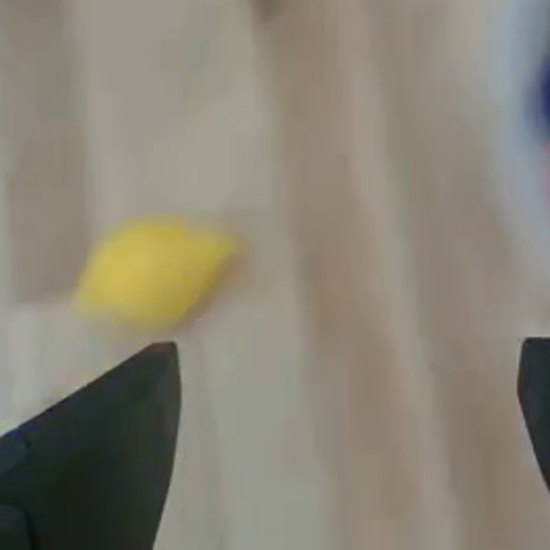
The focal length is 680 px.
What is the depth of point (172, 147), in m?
0.30
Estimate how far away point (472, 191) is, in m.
0.26
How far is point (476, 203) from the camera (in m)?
0.26
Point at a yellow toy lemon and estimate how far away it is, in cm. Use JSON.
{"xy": [154, 267], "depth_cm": 25.4}
